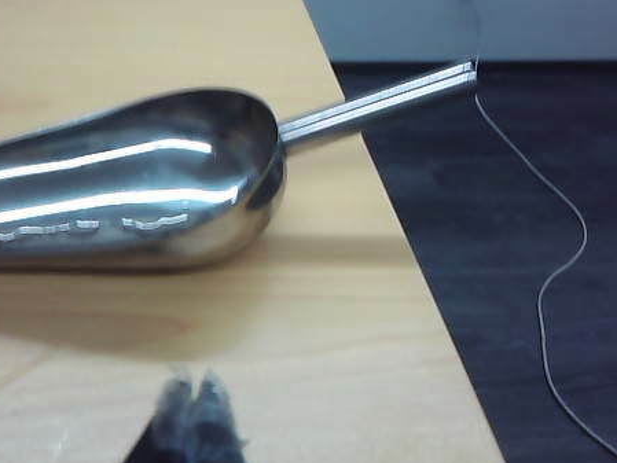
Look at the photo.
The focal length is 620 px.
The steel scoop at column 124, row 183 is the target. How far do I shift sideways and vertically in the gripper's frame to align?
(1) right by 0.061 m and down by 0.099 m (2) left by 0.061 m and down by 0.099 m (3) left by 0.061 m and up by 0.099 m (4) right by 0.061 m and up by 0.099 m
2
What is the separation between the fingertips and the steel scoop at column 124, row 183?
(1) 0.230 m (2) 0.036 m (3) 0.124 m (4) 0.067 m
1
